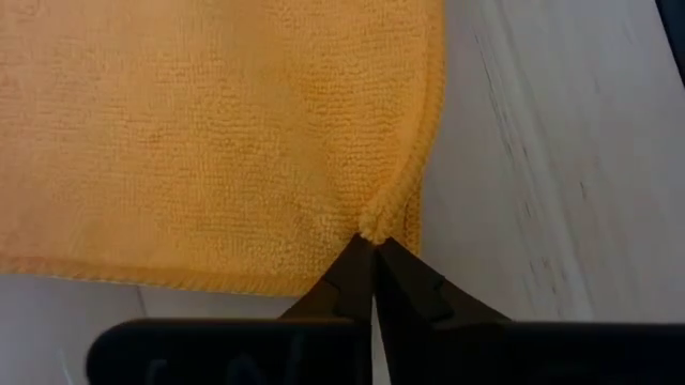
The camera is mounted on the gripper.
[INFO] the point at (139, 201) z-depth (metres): 0.101
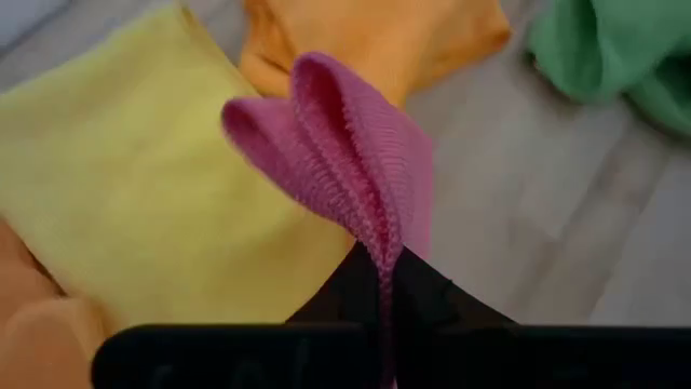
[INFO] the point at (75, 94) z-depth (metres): 0.181
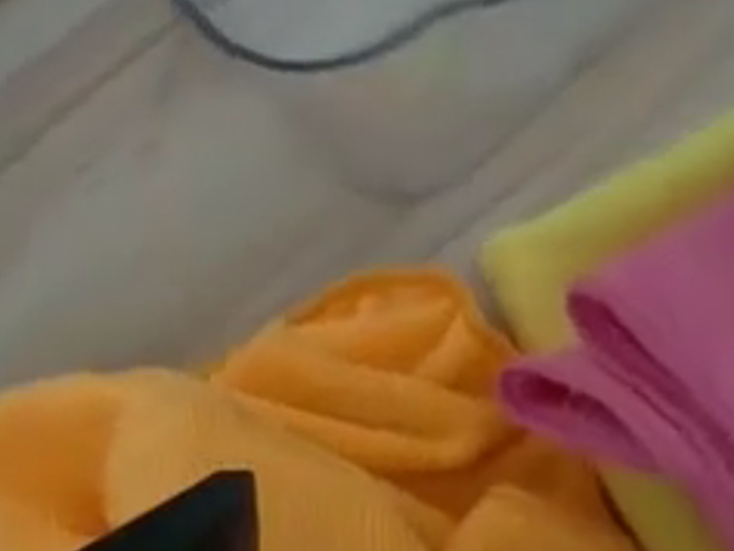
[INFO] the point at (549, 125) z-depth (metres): 0.287
